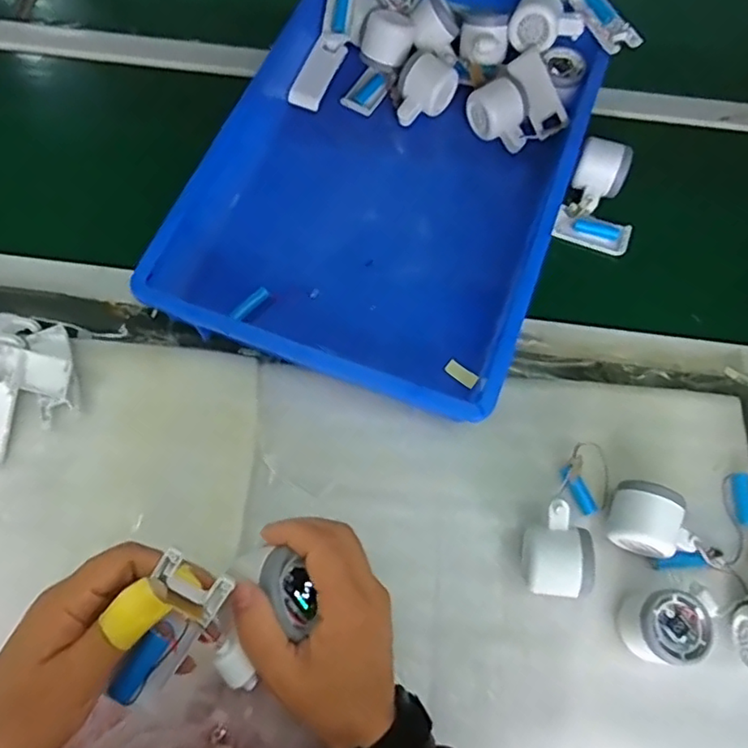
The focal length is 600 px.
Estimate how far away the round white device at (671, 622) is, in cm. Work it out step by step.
Edge pixels: (616, 625), (713, 625)
Real span ≈ 8.2 cm
Apparent span = 713 - 616 = 97 px
Distance from the camera = focal length × real span / apparent span = 600 × 8.2 / 97 = 50.7 cm
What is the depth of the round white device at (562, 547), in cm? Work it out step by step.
Edge pixels: (559, 497), (559, 596)
Real span ≈ 8.8 cm
Apparent span = 596 - 497 = 99 px
Distance from the camera = focal length × real span / apparent span = 600 × 8.8 / 99 = 53.3 cm
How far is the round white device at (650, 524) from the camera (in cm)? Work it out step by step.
Edge pixels: (608, 512), (682, 527)
Real span ≈ 6.8 cm
Apparent span = √((682 - 608)² + (527 - 512)²) = 76 px
Distance from the camera = focal length × real span / apparent span = 600 × 6.8 / 76 = 53.7 cm
